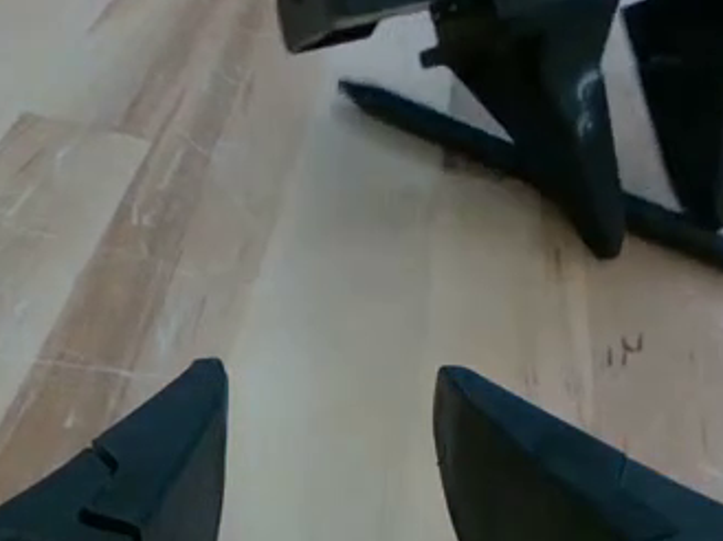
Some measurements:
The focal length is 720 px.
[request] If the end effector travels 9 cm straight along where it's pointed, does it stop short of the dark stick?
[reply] yes
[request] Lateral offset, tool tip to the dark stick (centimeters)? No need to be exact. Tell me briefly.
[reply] 11 cm right or so.
